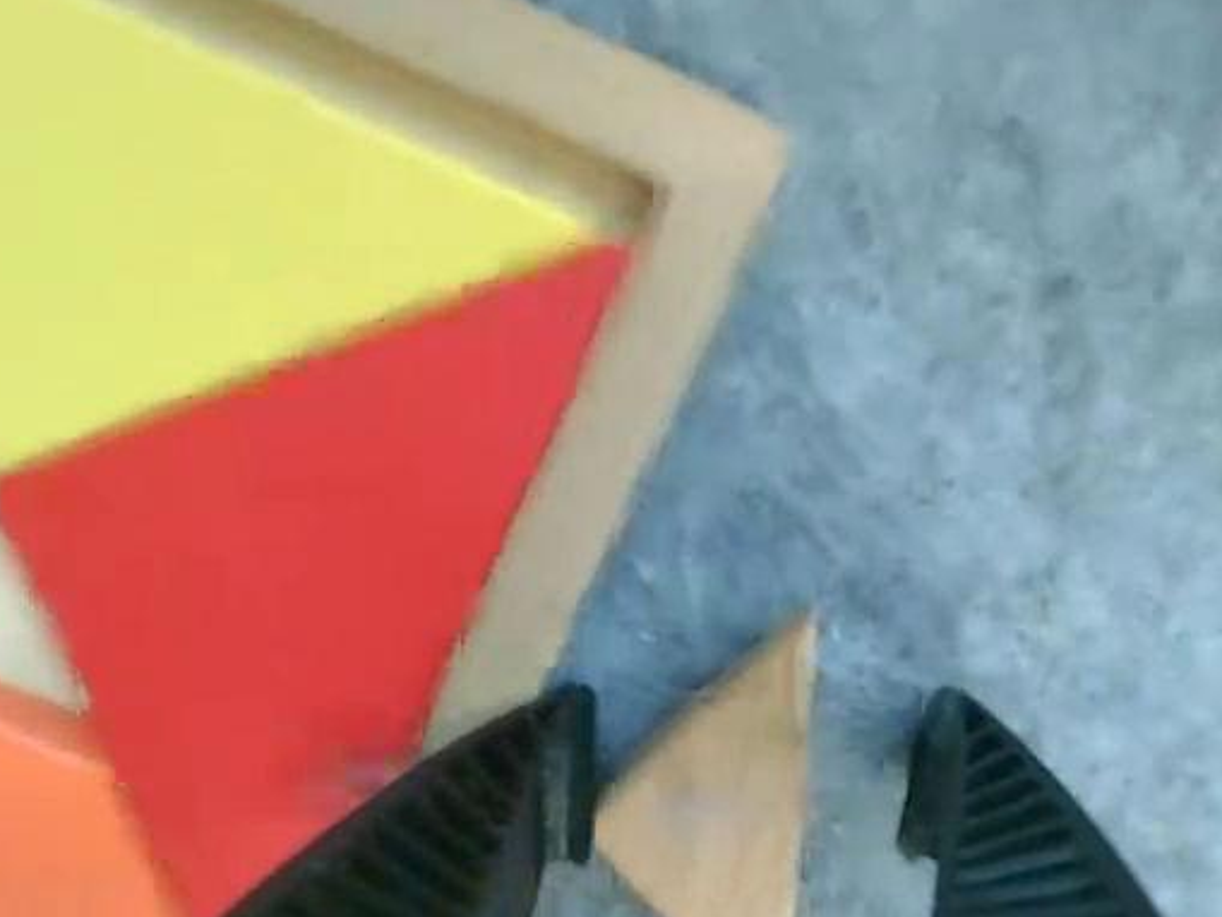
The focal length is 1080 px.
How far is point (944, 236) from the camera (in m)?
0.112
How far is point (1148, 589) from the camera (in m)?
0.120
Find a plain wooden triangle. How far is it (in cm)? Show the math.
Location: (714, 853)
Edge pixels: (602, 806), (805, 824)
Size in pixels = √((805 − 602)² + (824 − 806)²) = 204 px
True size ≈ 2.2 cm
Depth = focal length × true size / size in pixels = 1080 × 2.2 / 204 = 11.6 cm
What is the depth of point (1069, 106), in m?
0.110
